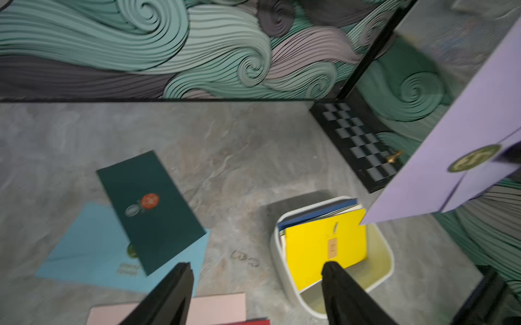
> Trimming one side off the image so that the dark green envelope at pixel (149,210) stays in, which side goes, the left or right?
Right.
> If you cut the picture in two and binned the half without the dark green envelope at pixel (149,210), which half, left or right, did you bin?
Right.
